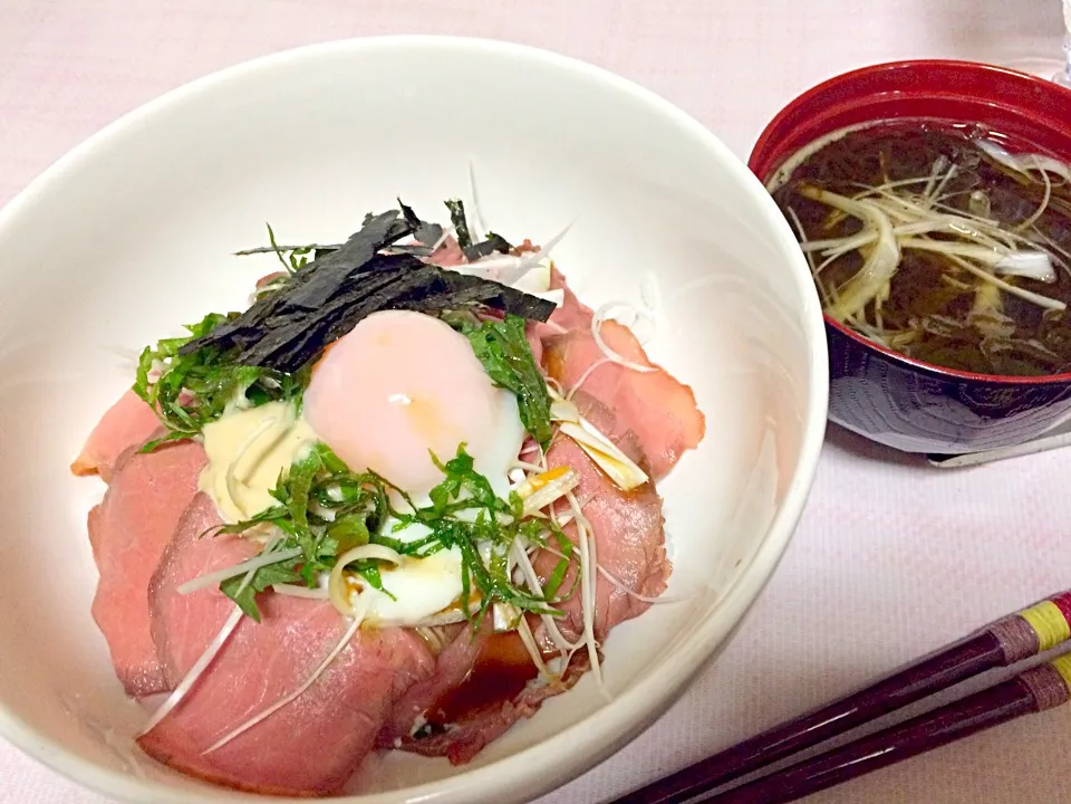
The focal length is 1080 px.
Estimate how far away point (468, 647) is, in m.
0.23
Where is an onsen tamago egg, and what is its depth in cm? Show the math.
Location: (412, 402)
Opposite edges: (316, 366), (519, 442)
Size in the image = √((519 - 316)² + (442 - 366)²) = 217 px
Real size ≈ 4.8 cm
Distance from the camera = focal length · real size / size in the image = 1080 · 4.8 / 217 = 23.9 cm
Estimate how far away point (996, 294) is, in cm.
28.5
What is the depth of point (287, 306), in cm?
25.6
